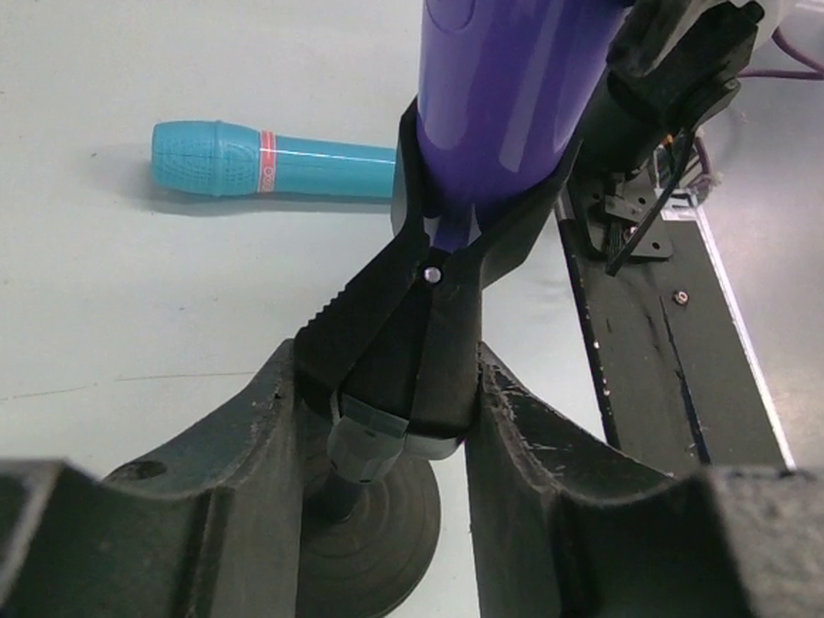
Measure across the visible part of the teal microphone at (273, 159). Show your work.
Physical size ~ 3.6 cm
Edges: (273, 133), (273, 193)
Size in the image = 193 - 133 = 60 px
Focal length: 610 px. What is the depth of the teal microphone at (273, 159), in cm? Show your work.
Distance = focal length * physical size / size in the image = 610 * 3.6 / 60 = 36.6 cm
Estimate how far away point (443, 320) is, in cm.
12.1
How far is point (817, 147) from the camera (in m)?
0.571
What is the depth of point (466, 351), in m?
0.118
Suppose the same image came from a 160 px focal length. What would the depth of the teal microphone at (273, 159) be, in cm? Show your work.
Distance = focal length * physical size / size in the image = 160 * 3.6 / 60 = 9.6 cm
